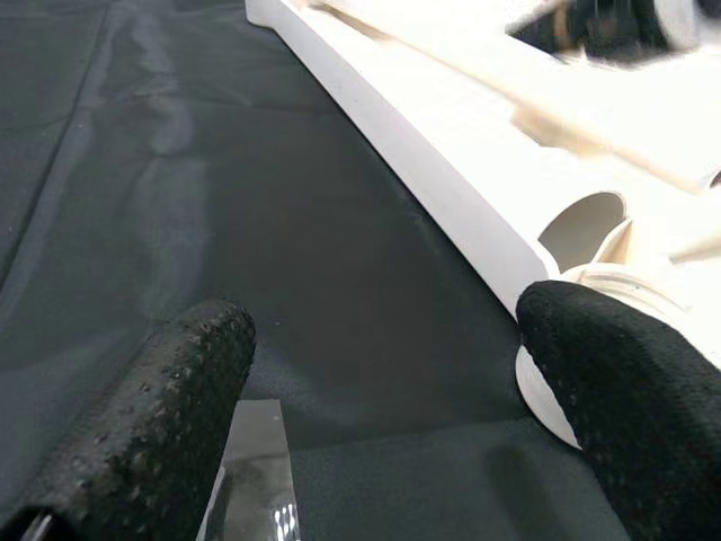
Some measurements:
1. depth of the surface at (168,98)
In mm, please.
303 mm.
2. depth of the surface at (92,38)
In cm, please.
38.4 cm.
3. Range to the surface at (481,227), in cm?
19.4 cm.
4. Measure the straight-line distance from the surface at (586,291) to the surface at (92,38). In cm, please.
45.2 cm.
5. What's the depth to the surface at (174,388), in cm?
6.3 cm.
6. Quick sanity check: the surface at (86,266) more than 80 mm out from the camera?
Yes.
